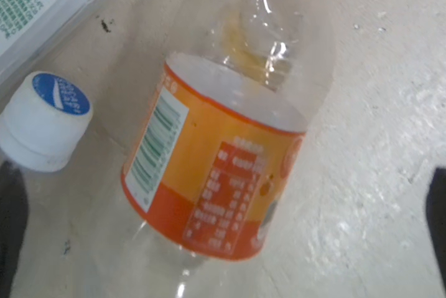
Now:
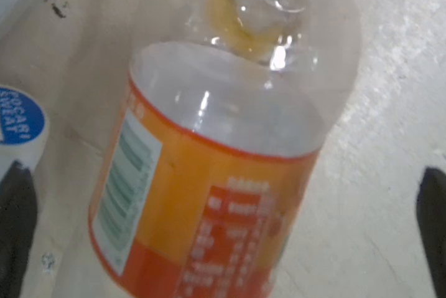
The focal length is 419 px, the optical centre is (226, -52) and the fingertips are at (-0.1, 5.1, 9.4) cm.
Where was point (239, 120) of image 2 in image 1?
[244, 101]
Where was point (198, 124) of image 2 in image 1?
[215, 96]
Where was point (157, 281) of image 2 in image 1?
[174, 215]
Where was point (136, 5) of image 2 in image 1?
[170, 21]
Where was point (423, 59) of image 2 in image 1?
[392, 93]
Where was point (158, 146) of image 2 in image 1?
[185, 111]
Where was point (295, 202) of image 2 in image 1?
[282, 173]
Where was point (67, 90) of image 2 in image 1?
[104, 91]
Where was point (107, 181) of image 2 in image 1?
[141, 144]
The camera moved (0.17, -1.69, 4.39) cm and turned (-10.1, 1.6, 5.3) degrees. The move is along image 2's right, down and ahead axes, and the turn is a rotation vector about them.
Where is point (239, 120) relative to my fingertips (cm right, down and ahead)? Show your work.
In image 1: (244, 101)
Lens distortion: small
With the camera's turn undone = (244, 101) rotated by (10.1, -1.6, -5.3) degrees = (242, 20)
Shift in y = 20 - 120 = -100 px
Pixels from centre = 20 - (-52) = 72 px
Depth = (focal length * move down - pixels from centre * move ahead) / shift = (419 * (-1.69) - 72 * 4.39) / (-100) = (-708.11 - 316.08) / (-100) = -1024.19 / (-100) = 10.2 cm
Right of the camera ≈ 0.3 cm
Down from the camera ≈ 3.9 cm
From the fingertips = (right, down, depth) - fingertips = (0.3, 3.9, 10.2) - (-0.1, 5.1, 9.4) = (0.4, -1.2, 0.8) cm
Would closing now pinch that exact spot? maybe
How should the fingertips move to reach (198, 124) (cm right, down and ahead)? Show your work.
In image 1: (215, 96)
Lens distortion: small
With the camera's turn undone = (215, 96) rotated by (10.1, -1.6, -5.3) degrees = (214, 18)
Shift in y = 18 - 124 = -106 px
Pixels from centre = 18 - (-52) = 70 px
Depth = (focal length * move down - pixels from centre * move ahead) / shift = (419 * (-1.69) - 70 * 4.39) / (-106) = (-708.11 - 307.3) / (-106) = -1015.41 / (-106) = 9.6 cm
Right of the camera ≈ -0.6 cm
Down from the camera ≈ 3.8 cm
From the fingertips = (right, down, depth) - fingertips = (-0.6, 3.8, 9.6) - (-0.1, 5.1, 9.4) = (-0.5, -1.3, 0.2) cm
Would closing now pinch that exact spot? maybe
